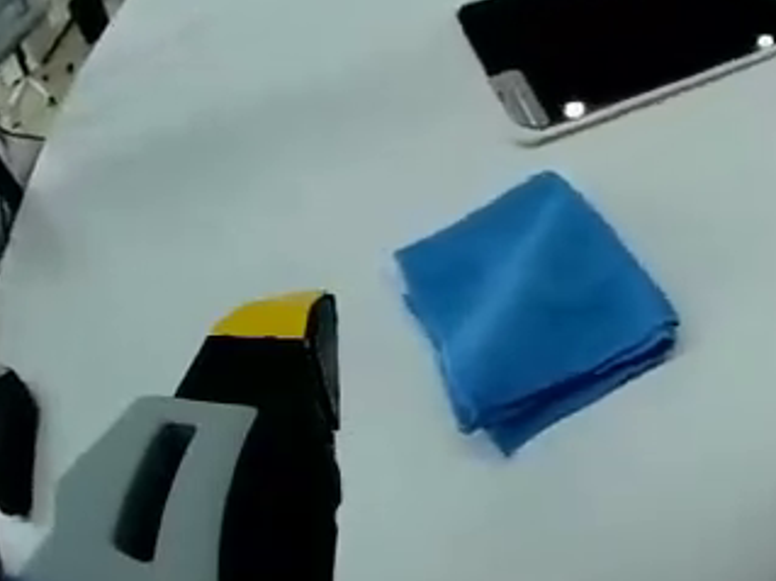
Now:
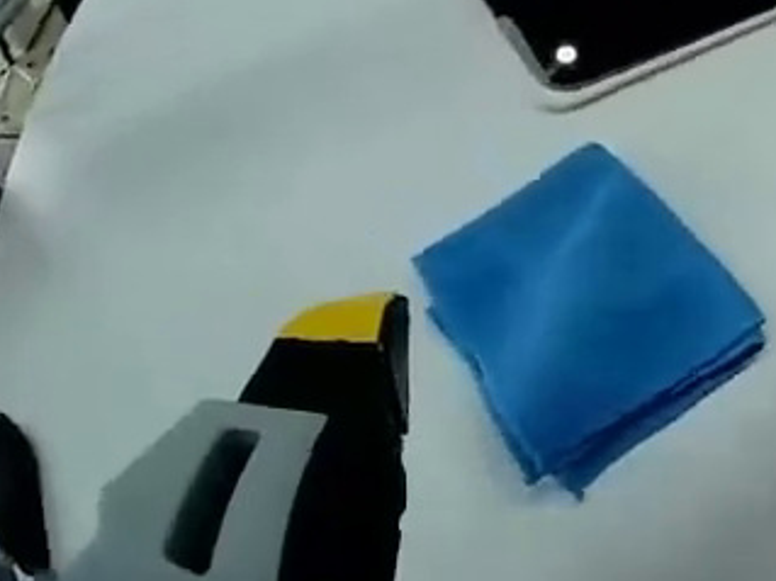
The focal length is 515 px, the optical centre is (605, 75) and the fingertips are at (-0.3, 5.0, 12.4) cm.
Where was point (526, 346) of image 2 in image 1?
[478, 327]
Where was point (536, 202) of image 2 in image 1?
[494, 217]
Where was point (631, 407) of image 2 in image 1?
[557, 380]
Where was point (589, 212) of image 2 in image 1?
[539, 226]
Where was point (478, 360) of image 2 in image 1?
[438, 337]
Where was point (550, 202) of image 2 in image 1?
[507, 217]
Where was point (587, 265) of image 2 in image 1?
[533, 267]
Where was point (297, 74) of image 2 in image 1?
[306, 105]
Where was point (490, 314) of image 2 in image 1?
[453, 301]
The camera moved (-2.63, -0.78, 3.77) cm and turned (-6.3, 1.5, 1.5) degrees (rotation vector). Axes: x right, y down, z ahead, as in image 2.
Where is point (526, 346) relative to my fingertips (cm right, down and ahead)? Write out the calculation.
In image 1: (478, 327)
Lens distortion: large, but it has little effect on this depth
Without the rotation = (478, 327) rotated by (6.3, -1.5, -1.5) degrees = (475, 265)
Shift in y = 265 - 346 = -81 px
Pixels from centre = 265 - 75 = 190 px
Depth = (focal length * move down - pixels from centre * move ahead) / shift = (515 * (-0.78) - 190 * 3.77) / (-81) = (-401.7 - 716.3) / (-81) = -1118 / (-81) = 13.8 cm
Right of the camera ≈ -2.4 cm
Down from the camera ≈ 8.1 cm
From the fingertips = (right, down, depth) - fingertips = (-2.4, 8.1, 13.8) - (-0.3, 5.0, 12.4) = (-2.1, 3.1, 1.4) cm
Is that point where the fingertips would close? no
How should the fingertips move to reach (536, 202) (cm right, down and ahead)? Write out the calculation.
In image 1: (494, 217)
Lens distortion: small
Without the rotation = (494, 217) rotated by (6.3, -1.5, -1.5) degrees = (486, 161)
Shift in x = 486 - 536 = -50 px
Pixels from centre = 486 - 605 = -119 px
Depth = (focal length * move right - pixels from centre * move ahead) / shift = (515 * (-2.63) - (-119) * 3.77) / (-50) = (-1354.45 - (-448.63)) / (-50) = -905.82 / (-50) = 18.1 cm
Right of the camera ≈ -2.5 cm
Down from the camera ≈ 4.6 cm
From the fingertips = (right, down, depth) - fingertips = (-2.5, 4.6, 18.1) - (-0.3, 5.0, 12.4) = (-2.2, -0.4, 5.7) cm
Is that point where the fingertips would close? no
